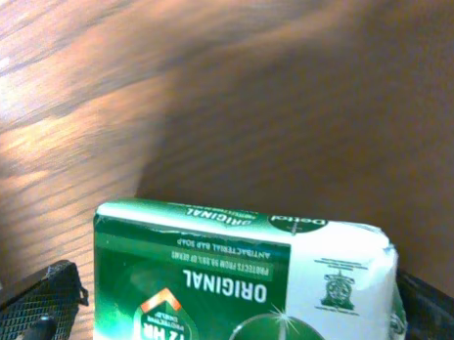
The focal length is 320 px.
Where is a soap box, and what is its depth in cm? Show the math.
Location: (222, 279)
Endpoints: (95, 275), (394, 275)
Apparent size = 394 - 95 = 299 px
Physical size ~ 8.0 cm
Distance = focal length * physical size / apparent size = 320 * 8.0 / 299 = 8.6 cm
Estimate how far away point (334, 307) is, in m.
0.073
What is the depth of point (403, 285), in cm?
8.3
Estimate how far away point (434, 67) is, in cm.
9.0
